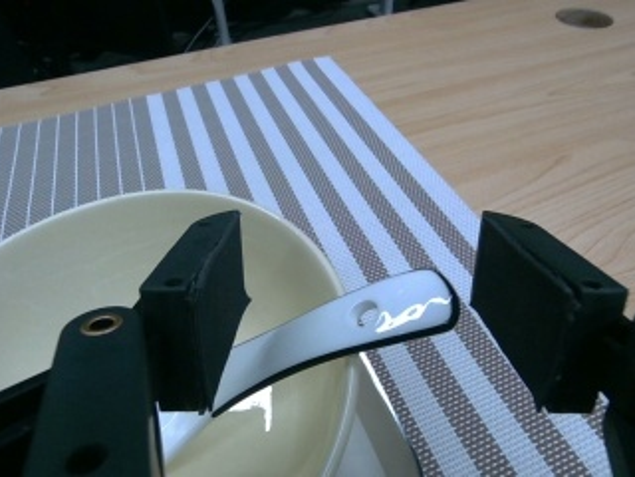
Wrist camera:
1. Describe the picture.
Black gripper fingers are positioned on either side of the handle of a white spoon resting in a cream bowl, with a striped placemat on a wooden table.
2. what depth is the white ceramic spoon at column 342, row 332 at
Answer in m. Digits only.
0.099
3. Tell me the distance from the camera to point column 209, row 448. Answer in m. Digits only.
0.152
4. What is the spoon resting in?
A cream-colored bowl
5. i need the depth for the striped placemat at column 233, row 128
Answer in m. Digits only.
0.296
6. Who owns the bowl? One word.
Unknown
